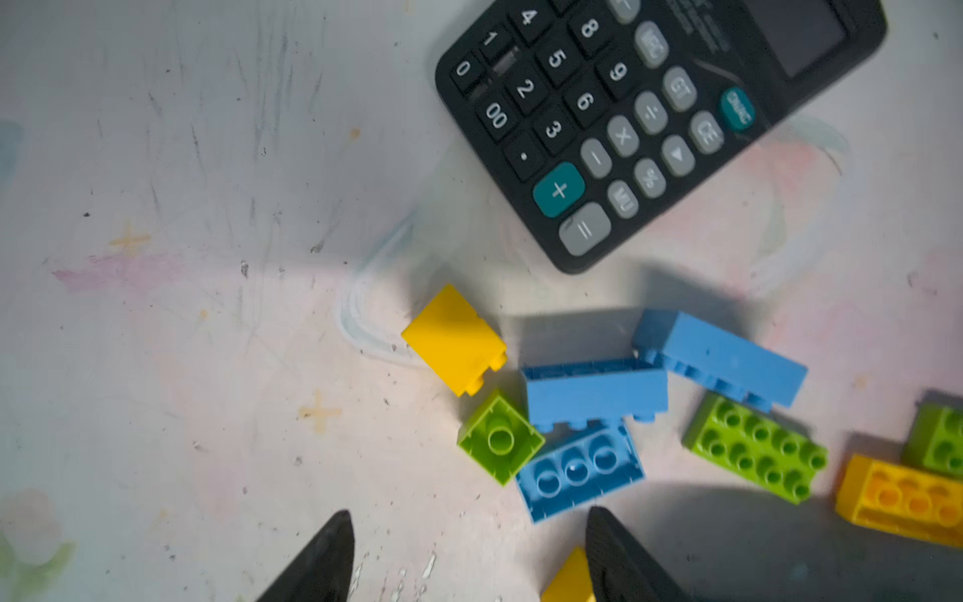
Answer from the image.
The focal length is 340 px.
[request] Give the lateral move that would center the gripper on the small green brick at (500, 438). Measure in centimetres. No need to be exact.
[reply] That's 2 cm right.
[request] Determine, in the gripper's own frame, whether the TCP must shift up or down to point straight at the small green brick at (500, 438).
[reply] It's down in the gripper's frame.
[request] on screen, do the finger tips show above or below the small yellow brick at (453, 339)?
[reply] In the image, the finger tips are below the small yellow brick at (453, 339).
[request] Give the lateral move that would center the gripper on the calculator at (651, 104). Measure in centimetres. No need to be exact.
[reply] That's 8 cm right.
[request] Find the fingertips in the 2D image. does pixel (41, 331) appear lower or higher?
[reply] Pixel (41, 331) is higher in the 2D image.
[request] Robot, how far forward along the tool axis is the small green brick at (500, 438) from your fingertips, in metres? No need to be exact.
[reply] Approx. 0.07 m.
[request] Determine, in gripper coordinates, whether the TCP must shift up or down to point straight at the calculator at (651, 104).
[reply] It's up.
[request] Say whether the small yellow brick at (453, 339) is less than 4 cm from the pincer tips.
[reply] No.
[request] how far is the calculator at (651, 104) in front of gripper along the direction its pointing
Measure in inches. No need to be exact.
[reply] Looks like 4 in.
